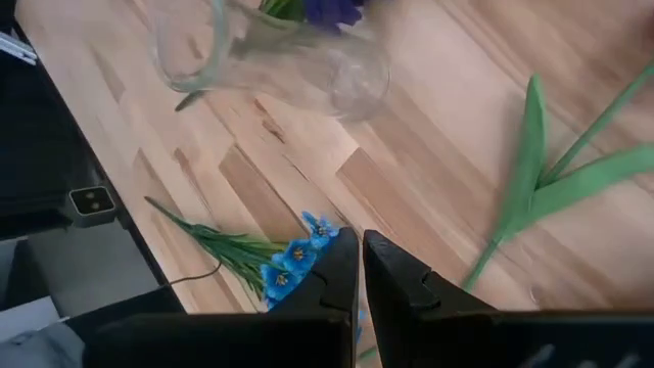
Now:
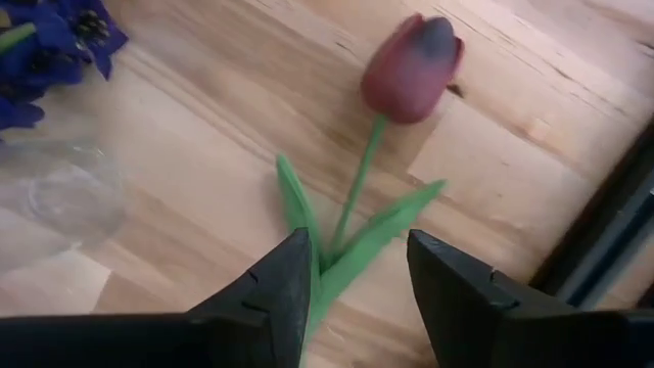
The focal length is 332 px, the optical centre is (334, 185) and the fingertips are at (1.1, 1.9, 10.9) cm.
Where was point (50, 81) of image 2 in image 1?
out of view
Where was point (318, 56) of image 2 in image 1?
out of view
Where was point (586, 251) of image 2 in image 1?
out of view
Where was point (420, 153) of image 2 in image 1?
out of view
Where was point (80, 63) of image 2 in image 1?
out of view
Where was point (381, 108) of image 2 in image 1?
out of view
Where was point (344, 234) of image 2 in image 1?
[570, 163]
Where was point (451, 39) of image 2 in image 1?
out of view
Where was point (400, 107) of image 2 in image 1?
out of view
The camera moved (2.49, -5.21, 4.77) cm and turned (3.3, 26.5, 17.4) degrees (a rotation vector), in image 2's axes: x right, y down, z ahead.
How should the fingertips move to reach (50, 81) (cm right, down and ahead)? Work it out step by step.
Same point in image 1: out of view, so can't triangulate
Estimated depth ≈ 15.5 cm
Right of the camera ≈ -13.5 cm
Down from the camera ≈ -4.9 cm
From the fingertips = (right, down, depth) - fingertips = (-13.5, -4.9, 15.5) - (1.1, 1.9, 10.9) = (-14.6, -6.8, 4.6) cm
If I closed now, would that point be between the fingertips? no
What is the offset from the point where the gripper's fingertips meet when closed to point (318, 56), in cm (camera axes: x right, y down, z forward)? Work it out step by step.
Same point in image 1: out of view, so can't triangulate
Estimated depth ≈ 16.6 cm
Right of the camera = (x - centre x) · depth / focal length = (318 - 334) · 16.6 / 332 = -0.8 cm
Down from the camera = (y - centre y) · depth / focal length = (56 - 185) · 16.6 / 332 = -6.5 cm
From the fingertips = (right, down, depth) - fingertips = (-0.8, -6.5, 16.6) - (1.1, 1.9, 10.9) = (-1.9, -8.4, 5.7) cm
If I closed now, would that point be between the fingertips? no
